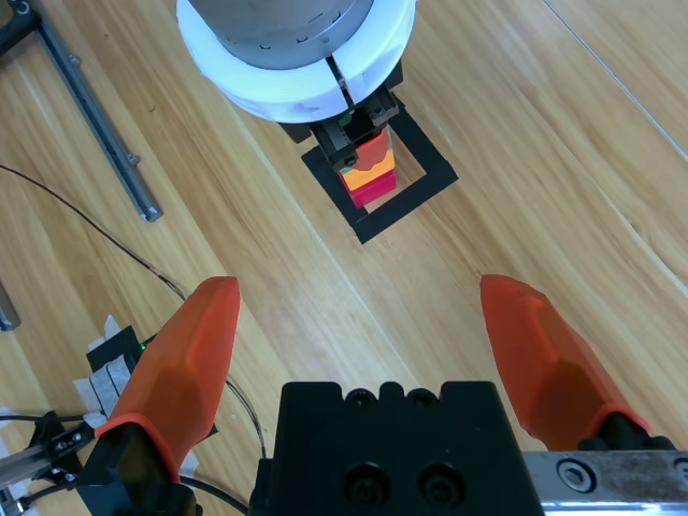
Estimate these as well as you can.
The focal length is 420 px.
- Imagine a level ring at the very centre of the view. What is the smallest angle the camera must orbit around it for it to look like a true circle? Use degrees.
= 11
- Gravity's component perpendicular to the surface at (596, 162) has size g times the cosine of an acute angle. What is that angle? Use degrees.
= 0
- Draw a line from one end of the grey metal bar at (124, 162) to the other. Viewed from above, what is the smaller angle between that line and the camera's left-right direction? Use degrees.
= 57
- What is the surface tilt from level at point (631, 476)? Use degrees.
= 50
